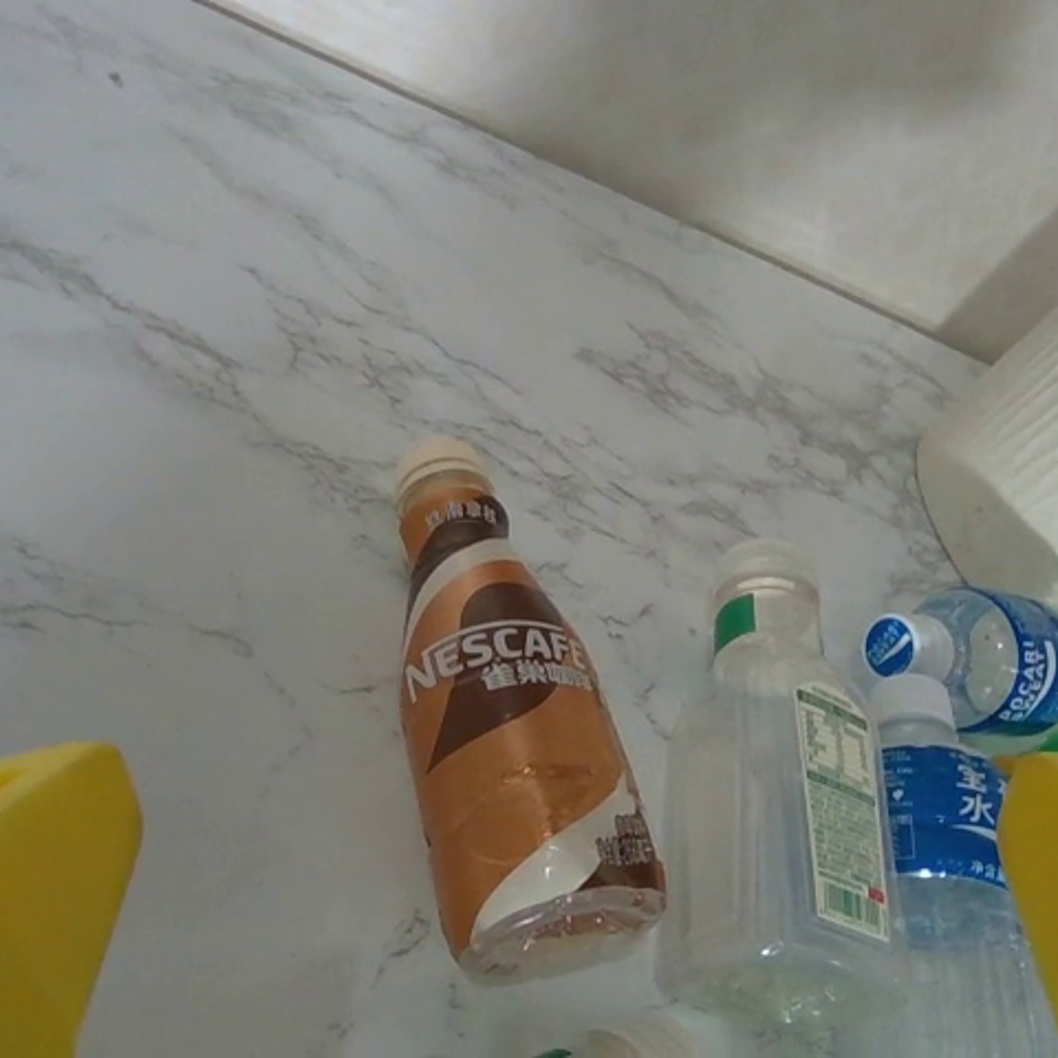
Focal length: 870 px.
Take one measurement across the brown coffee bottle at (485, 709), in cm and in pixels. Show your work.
Physical span ≈ 5.3 cm
Edge pixels: (405, 736), (595, 674)
Apparent span = √((595 − 405)² + (736 − 674)²) = 200 px
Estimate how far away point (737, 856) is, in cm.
24.0
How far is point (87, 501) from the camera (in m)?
0.251
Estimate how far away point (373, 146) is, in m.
0.430
